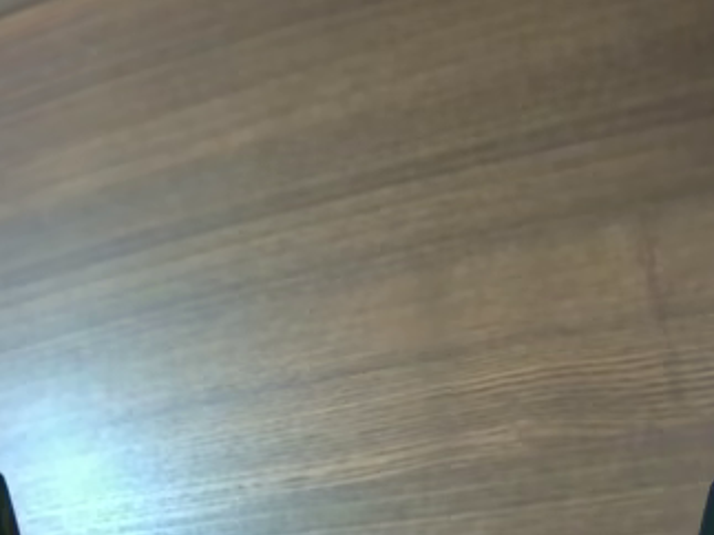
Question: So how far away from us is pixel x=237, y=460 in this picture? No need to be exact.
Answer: 37 centimeters from the camera.

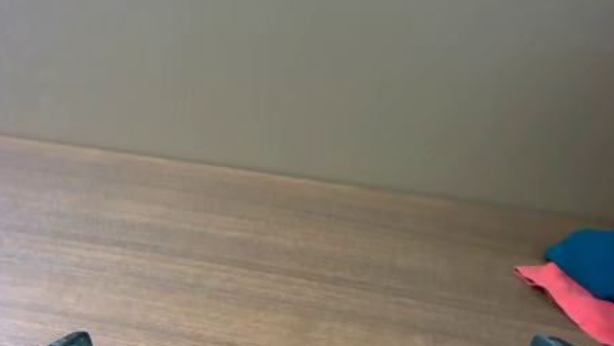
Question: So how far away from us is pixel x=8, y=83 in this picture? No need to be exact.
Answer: 64 centimeters from the camera.

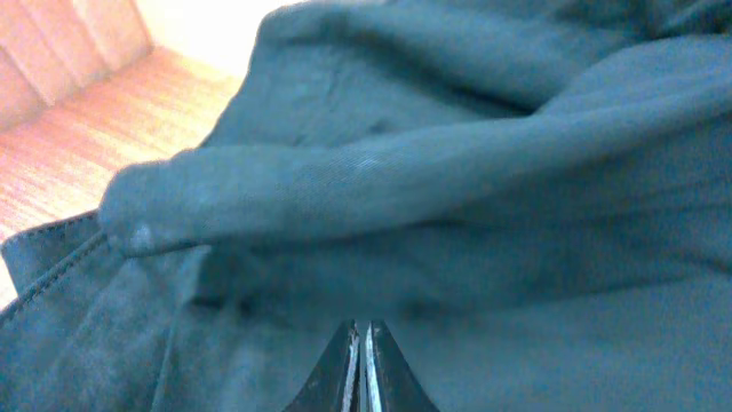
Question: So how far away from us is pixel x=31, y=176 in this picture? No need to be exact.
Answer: 26 centimeters from the camera.

